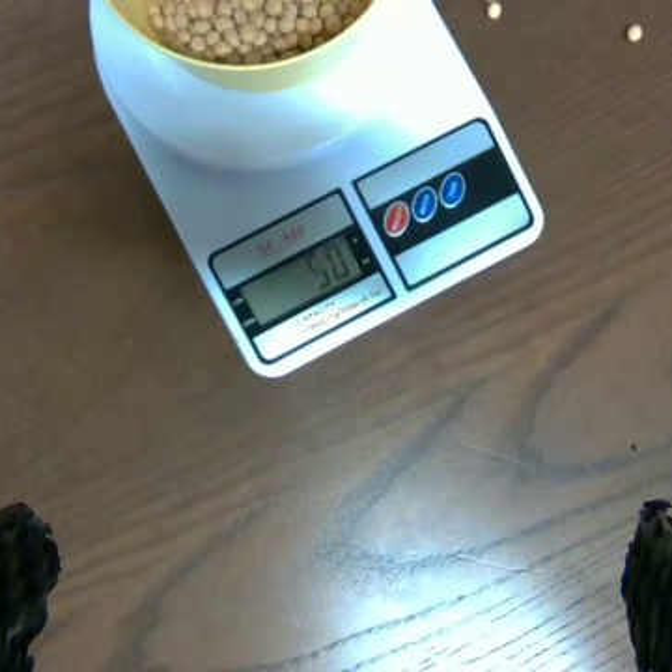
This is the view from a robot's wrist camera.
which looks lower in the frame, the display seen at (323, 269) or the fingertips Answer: The fingertips are lower in the frame.
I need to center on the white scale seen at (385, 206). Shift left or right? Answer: Right, that's it.
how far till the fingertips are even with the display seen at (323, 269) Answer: Roughly 18.7 centimetres.
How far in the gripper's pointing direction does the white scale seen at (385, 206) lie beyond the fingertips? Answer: Close to 20.0 centimetres.
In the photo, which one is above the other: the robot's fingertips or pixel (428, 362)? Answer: Pixel (428, 362) appears above the robot's fingertips in the photo.
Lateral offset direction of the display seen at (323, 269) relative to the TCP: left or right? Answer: That's left.
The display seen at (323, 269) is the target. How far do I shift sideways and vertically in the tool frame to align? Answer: Go 1.0 centimetres left and 2.1 centimetres down.
